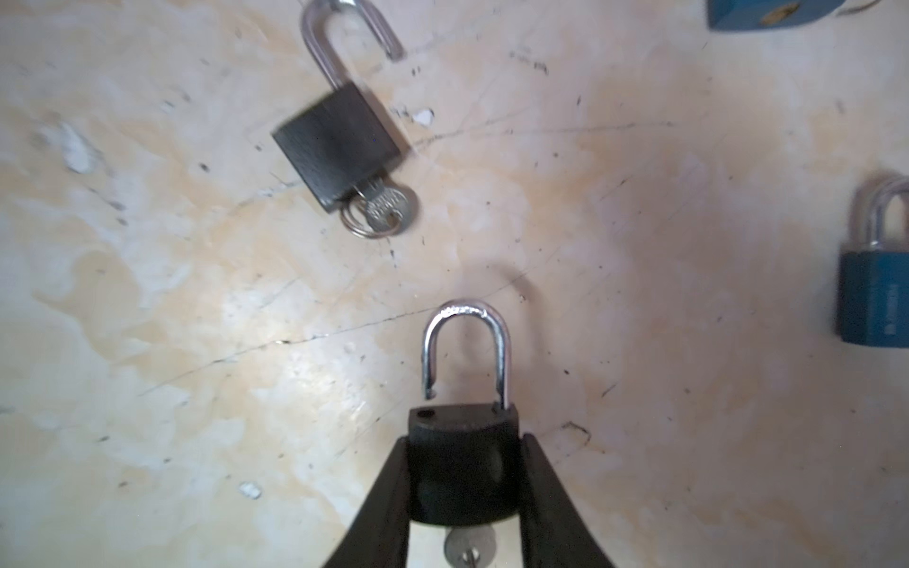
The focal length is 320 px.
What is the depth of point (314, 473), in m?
0.12
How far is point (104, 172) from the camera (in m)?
0.11
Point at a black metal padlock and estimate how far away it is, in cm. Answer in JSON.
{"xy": [462, 439], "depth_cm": 8.2}
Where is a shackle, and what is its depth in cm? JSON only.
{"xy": [310, 28], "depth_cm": 11.1}
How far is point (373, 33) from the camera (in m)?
0.12
